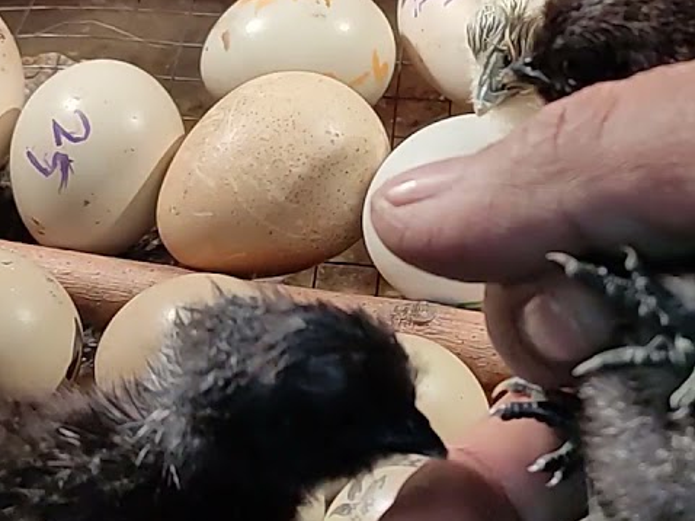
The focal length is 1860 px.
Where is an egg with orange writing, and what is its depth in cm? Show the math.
Pixel: (301, 37)
Edges: (204, 42), (394, 35)
Apparent size = sqrt((394 - 204)**2 + (42 - 35)**2) = 190 px
Physical size ~ 4.5 cm
Depth = focal length * physical size / apparent size = 1860 * 4.5 / 190 = 44.1 cm
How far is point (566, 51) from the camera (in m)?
0.360
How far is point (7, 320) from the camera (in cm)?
36.3
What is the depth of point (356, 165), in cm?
41.1
